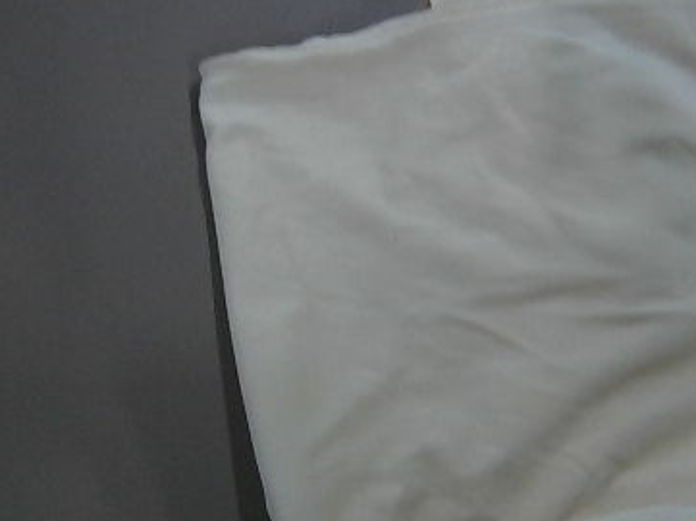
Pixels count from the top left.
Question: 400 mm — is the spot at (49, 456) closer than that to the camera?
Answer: Yes

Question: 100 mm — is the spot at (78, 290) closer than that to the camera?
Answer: No

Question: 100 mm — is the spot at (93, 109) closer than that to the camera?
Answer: No

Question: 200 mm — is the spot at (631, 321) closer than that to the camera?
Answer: No

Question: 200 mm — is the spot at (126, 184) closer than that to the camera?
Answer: No

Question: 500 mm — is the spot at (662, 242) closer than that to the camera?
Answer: Yes

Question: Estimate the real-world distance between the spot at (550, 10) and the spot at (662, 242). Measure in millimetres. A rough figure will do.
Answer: About 96 mm.

